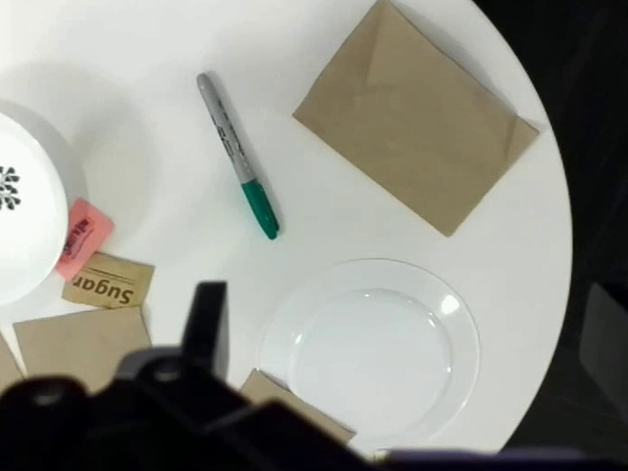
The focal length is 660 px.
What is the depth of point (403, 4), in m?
0.480
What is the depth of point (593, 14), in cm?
122.8
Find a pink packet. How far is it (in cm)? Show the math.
Pixel: (86, 238)
Edge pixels: (55, 270), (98, 210)
Size in pixels = √((98 - 55)² + (270 - 210)²) = 74 px
True size ≈ 6.0 cm
Depth = focal length · true size / size in pixels = 660 · 6.0 / 74 = 53.5 cm
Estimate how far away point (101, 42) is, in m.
0.483
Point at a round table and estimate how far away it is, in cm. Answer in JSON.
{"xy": [130, 4], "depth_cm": 47.5}
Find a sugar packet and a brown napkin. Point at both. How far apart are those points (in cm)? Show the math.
Sugar packet: pixel (110, 282), depth ≈ 53.0 cm
Brown napkin: pixel (414, 117), depth ≈ 50.2 cm
Gap in the image plane ≈ 26.9 cm
Depth gap = 53.0 - 50.2 = 2.8 cm
Distance = √(gap in the image plane² + depth gap²) = √(26.9² + 2.8²) = 27.0 cm
